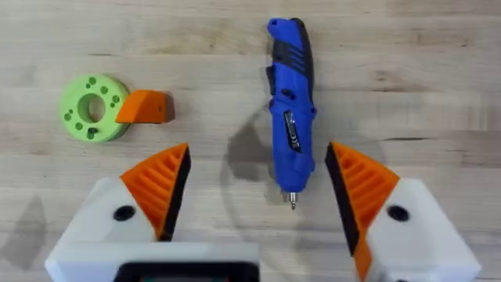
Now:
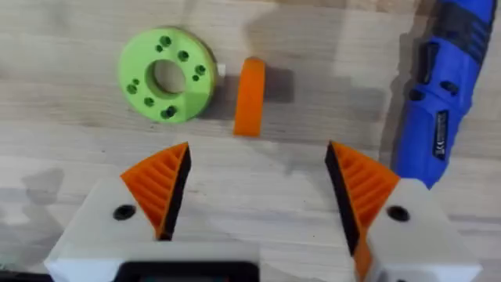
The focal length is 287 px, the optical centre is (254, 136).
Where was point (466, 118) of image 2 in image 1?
[330, 128]
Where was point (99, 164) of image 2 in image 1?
[40, 188]
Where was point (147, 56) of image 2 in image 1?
[79, 92]
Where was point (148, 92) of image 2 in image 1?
[78, 119]
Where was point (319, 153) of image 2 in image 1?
[218, 167]
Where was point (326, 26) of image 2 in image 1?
[206, 66]
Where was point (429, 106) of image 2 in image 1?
[278, 109]
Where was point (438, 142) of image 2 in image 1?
[292, 136]
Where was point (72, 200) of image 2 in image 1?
[12, 227]
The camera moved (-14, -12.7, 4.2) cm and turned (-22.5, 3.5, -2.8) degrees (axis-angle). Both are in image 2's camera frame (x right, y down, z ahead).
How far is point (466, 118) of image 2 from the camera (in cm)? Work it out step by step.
Match in image 1: (330, 128)
Lens distortion: small
With the camera's turn undone = (330, 128) rotated by (22.5, -3.5, 2.8) degrees = (321, 13)
Parallax in x = 321 - 466 = -145 px
Pixels from centre = 321 - 254 = 67 px
Depth = (focal length * move right - pixels from centre * move ahead) / parallax = (287 * (-14) - 67 * 4.2) / (-145) = (-4018 - 281.4) / (-145) = -4299.4 / (-145) = 29.7 cm
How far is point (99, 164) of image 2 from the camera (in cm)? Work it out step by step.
Match in image 1: (40, 188)
Lens distortion: small
With the camera's turn undone = (40, 188) rotated by (22.5, -3.5, 2.8) degrees = (8, 62)
Parallax in y = 62 - 164 = -102 px
Pixels from centre = 62 - 136 = -74 px
Depth = (focal length * move down - pixels from centre * move ahead) / parallax = (287 * (-12.7) - (-74) * 4.2) / (-102) = (-3644.9 - (-310.8)) / (-102) = -3334.1 / (-102) = 32.7 cm
